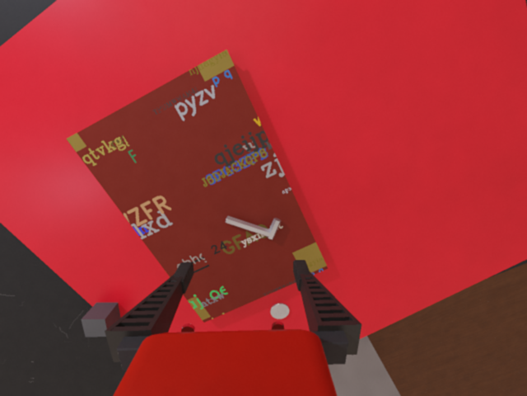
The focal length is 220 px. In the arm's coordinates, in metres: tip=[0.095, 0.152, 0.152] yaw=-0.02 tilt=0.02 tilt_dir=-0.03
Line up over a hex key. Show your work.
Hex key: pixel (255, 228)
Where the gripper would land: (246, 230)
Offset right in the picture ≈ 0.008 m
Offset up in the picture ≈ 0.005 m
Picture right, in the arm's axes = (cos(yaw), sin(yaw)) = (cos(-0.02), sin(-0.02)) = (1.000, -0.020)
Picture up, in the arm's axes = (-sin(yaw), cos(yaw)) = (0.020, 1.000)
Move = offset right × picture right + offset up × picture up = 0.008 × (1.000, -0.020) + 0.005 × (0.020, 1.000) = (0.008, 0.005) m
New position = tip + move = (0.095, 0.152) + (0.008, 0.005) = (0.103, 0.157) m
Distance to move = √(0.008² + 0.005²) = 0.009 m
Lined up to begin with (within 0.02 m)? 0.009 < 0.02, so yes
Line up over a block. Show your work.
Block: pixel (100, 318)
Where the gripper would land: (246, 230)
Offset right in the picture ≈ -0.138 m
Offset up in the picture ≈ -0.082 m
Picture right, in the arm's axes = (cos(yaw), sin(yaw)) = (cos(-0.02), sin(-0.02)) = (1.000, -0.020)
Picture up, in the arm's axes = (-sin(yaw), cos(yaw)) = (0.020, 1.000)
Move = offset right × picture right + offset up × picture up = -0.138 × (1.000, -0.020) + (-0.082) × (0.020, 1.000) = (-0.140, -0.079) m
New position = tip + move = (0.095, 0.152) + (-0.140, -0.079) = (-0.045, 0.073) m
Distance to move = √((-0.140)² + (-0.079)²) = 0.161 m
Lined up to begin with (within 0.02 m)? 0.161 ≥ 0.02, so no
